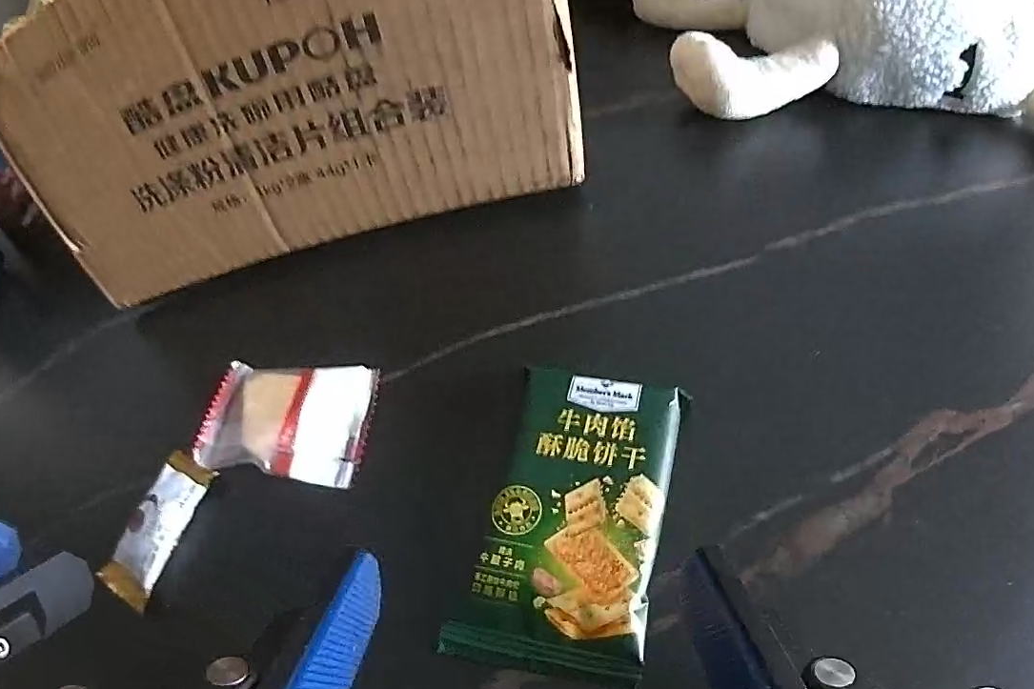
With +z pointing forward from the camera, does the green cracker packet at x=556, y=597 have the lesser z coordinate compared with the white plush toy?
[A] yes
[B] no
A
Which way should the camera pan to bring the cardboard box at x=343, y=51 to the middle of the frame: left or right?
[A] right
[B] left
B
Is it correct to say that the green cracker packet at x=556, y=597 sits farther from the camera than the white plush toy?
[A] yes
[B] no
B
Pick true or false: the white plush toy is to the right of the green cracker packet at x=556, y=597.
[A] false
[B] true
B
If a horizontal line swept down the image from its top edge, which would it touch first, the white plush toy or the green cracker packet at x=556, y=597?
[A] the green cracker packet
[B] the white plush toy
B
